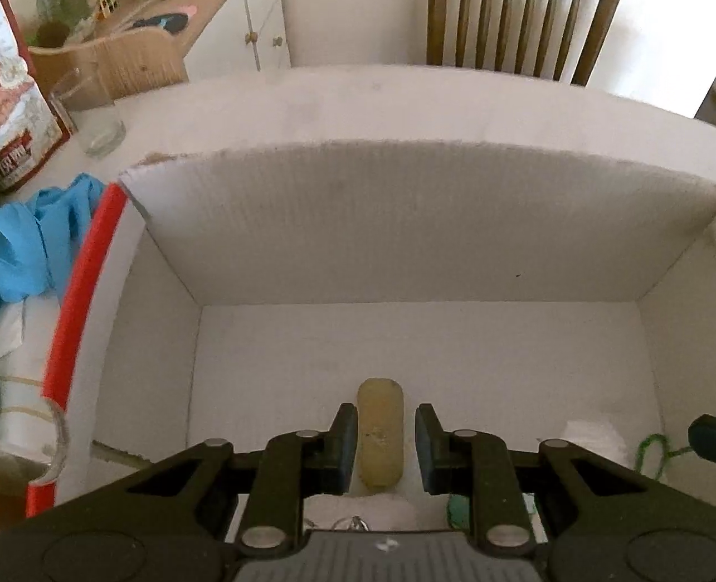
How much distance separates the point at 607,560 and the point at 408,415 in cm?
15.8

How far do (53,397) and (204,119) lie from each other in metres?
0.297

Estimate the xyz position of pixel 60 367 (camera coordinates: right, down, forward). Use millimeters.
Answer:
(-98, 23, 110)

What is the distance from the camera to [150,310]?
0.173 m

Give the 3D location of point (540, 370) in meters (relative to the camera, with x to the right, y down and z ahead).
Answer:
(0.098, 0.042, 0.207)

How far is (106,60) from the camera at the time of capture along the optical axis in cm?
34.0

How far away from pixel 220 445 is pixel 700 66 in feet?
4.813

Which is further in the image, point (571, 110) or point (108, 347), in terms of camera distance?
point (571, 110)

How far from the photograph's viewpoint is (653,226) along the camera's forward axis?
0.160 metres

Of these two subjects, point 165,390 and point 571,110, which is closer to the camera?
point 165,390

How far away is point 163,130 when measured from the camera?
331 millimetres

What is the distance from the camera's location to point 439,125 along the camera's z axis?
30.9 centimetres

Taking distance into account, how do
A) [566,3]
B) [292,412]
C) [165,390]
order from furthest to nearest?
[566,3] > [292,412] > [165,390]

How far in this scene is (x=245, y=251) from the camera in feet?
0.629

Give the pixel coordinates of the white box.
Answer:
[419, 233]

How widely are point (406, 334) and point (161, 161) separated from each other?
0.148m

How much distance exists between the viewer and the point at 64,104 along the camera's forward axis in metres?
0.266

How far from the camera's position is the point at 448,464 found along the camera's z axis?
0.307 feet
